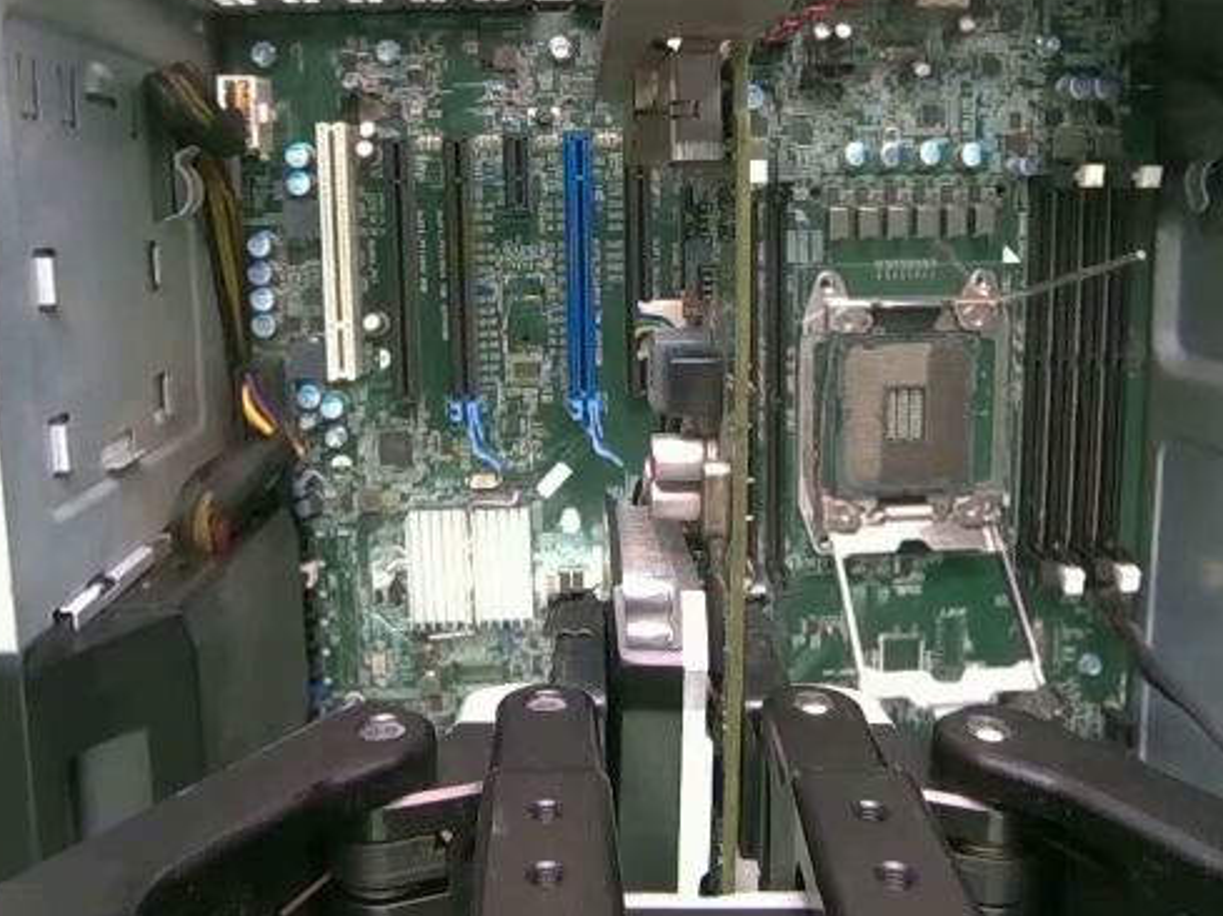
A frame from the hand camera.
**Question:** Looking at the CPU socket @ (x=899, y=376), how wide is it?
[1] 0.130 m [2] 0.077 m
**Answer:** 2

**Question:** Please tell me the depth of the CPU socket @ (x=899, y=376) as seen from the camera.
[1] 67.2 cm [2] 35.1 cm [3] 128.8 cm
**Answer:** 2

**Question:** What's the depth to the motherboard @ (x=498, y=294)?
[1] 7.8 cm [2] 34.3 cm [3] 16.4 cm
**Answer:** 2

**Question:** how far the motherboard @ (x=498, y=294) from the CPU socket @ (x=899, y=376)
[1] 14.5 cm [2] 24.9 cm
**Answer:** 1

